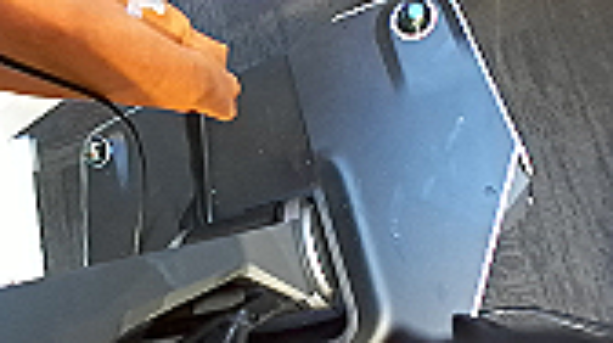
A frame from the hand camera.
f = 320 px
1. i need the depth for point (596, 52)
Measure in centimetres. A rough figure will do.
approx. 55 centimetres
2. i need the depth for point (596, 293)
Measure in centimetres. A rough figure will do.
approx. 54 centimetres
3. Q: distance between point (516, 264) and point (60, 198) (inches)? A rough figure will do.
approx. 43 inches
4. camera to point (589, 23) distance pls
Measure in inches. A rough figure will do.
approx. 22 inches
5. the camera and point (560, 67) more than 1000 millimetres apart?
no
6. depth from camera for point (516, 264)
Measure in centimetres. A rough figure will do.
approx. 58 centimetres
